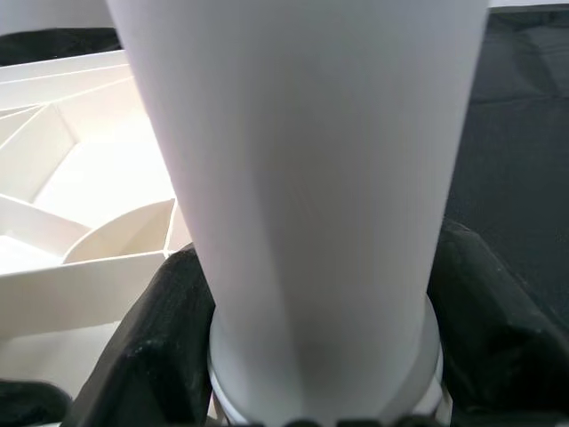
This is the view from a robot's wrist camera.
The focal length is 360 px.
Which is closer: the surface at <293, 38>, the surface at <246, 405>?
Looks like the surface at <293, 38>.

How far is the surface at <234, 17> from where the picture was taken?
It's about 0.038 m away.

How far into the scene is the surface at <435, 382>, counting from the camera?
0.062 m or so.

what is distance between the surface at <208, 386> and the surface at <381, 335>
Just about 0.034 m.

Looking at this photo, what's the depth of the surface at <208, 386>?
0.066 m, roughly.

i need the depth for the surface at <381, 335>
Around 0.055 m.

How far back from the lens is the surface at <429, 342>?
I'd estimate 0.062 m.

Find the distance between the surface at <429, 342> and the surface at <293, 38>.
approx 0.053 m

